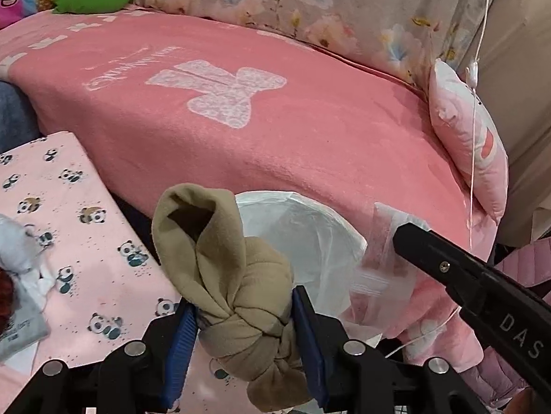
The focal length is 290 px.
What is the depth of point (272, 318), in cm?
10.0
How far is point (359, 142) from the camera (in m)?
0.484
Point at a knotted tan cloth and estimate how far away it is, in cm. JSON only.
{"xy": [235, 278], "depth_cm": 10.1}
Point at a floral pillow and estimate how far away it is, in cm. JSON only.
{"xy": [462, 134], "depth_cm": 48.6}
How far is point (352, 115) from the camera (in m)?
0.548
